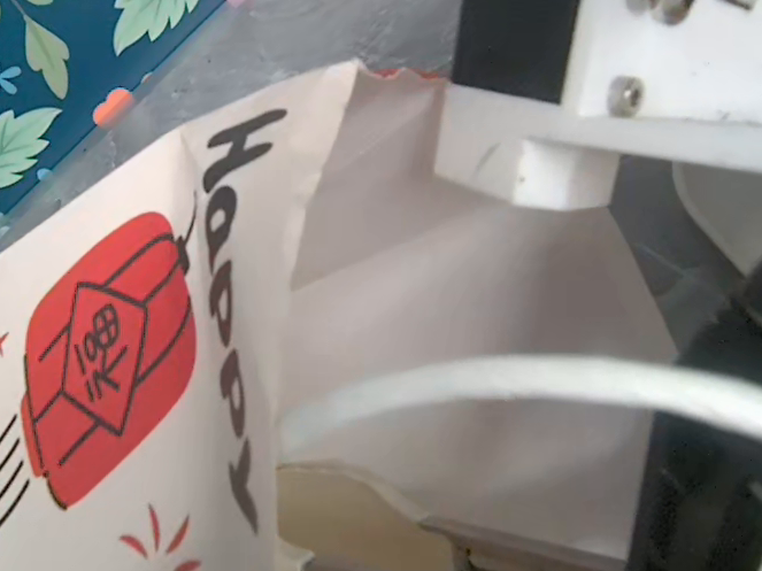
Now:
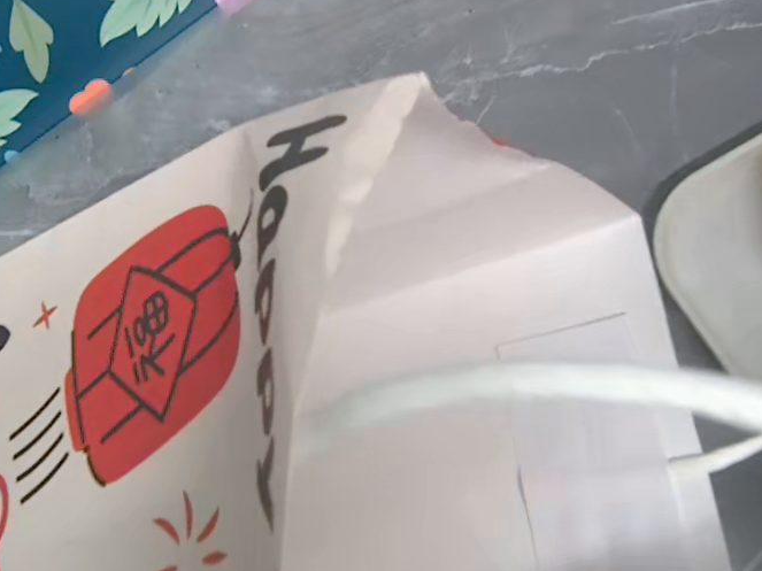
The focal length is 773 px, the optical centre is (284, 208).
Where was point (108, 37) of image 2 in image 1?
[122, 45]
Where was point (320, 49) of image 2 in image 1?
[325, 27]
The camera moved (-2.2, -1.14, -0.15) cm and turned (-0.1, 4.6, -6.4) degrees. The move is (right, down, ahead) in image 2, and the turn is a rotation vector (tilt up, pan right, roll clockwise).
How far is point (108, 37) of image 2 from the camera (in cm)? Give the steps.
Same point in image 1: (122, 45)
Lens distortion: small, but non-square pixels can throw off triangulation
Depth ≈ 51.5 cm
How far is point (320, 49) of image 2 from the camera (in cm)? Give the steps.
Same point in image 1: (325, 27)
Lens distortion: small, but non-square pixels can throw off triangulation
Depth ≈ 44.7 cm
